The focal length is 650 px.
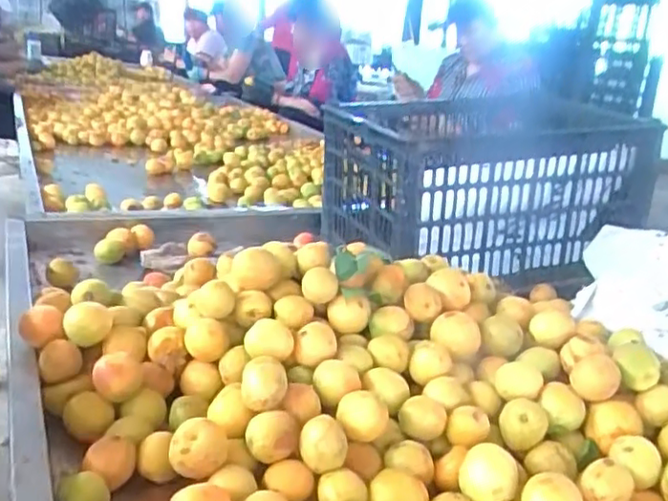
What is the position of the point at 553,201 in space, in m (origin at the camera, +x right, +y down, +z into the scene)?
(0.360, -0.081, 1.069)

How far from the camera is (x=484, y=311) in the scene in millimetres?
767

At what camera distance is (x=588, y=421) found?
635 mm

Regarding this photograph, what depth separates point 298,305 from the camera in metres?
0.708

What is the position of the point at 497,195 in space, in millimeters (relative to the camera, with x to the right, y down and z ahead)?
(256, -86, 1024)

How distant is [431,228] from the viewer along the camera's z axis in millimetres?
998

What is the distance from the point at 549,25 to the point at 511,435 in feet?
7.065

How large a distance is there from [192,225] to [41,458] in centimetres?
73.8

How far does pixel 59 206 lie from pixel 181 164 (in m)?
0.638

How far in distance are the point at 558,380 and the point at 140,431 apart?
0.416 m

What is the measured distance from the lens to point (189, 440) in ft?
1.747

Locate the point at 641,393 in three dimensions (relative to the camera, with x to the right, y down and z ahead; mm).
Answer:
(296, 138, 631)

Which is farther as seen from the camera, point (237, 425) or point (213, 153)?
point (213, 153)

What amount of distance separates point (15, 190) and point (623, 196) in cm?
151.0

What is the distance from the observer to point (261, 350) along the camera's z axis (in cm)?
64.5

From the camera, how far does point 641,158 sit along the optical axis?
1.068m

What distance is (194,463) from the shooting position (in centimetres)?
53.1

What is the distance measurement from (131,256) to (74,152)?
38.54 inches

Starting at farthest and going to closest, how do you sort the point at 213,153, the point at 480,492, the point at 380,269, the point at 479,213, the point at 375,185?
the point at 213,153, the point at 375,185, the point at 479,213, the point at 380,269, the point at 480,492

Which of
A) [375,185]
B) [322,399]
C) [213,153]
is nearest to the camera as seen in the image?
[322,399]

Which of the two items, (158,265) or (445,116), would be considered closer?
(158,265)

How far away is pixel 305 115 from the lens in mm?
2683
